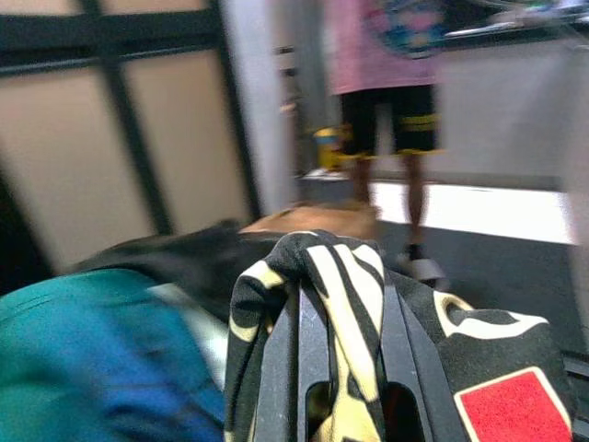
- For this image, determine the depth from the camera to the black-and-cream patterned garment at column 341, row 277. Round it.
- approximately 8 centimetres
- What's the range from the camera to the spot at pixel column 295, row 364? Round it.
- approximately 7 centimetres
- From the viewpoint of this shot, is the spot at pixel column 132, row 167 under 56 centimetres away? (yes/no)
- no
